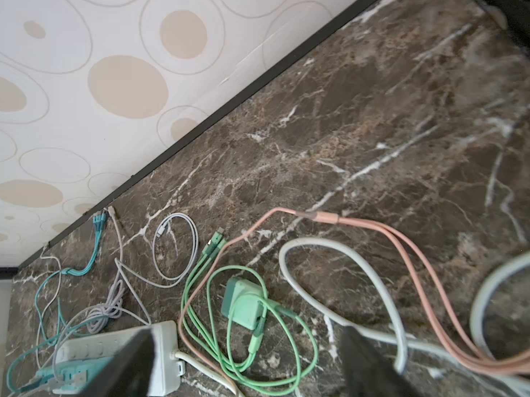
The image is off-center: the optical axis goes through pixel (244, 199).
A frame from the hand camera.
Could you work out the 3D offset from the gripper's fingertips to the long power strip? Three numbers please, in mm, along the camera axes: x right, y down, z forward.
Answer: (-244, 173, 294)
What would the camera-frame (x right, y down, z forward) coordinates of the teal cube-shaped USB charger plug be, in mm, if you shifted the origin to the gripper's fingertips?
Answer: (3, 56, 168)
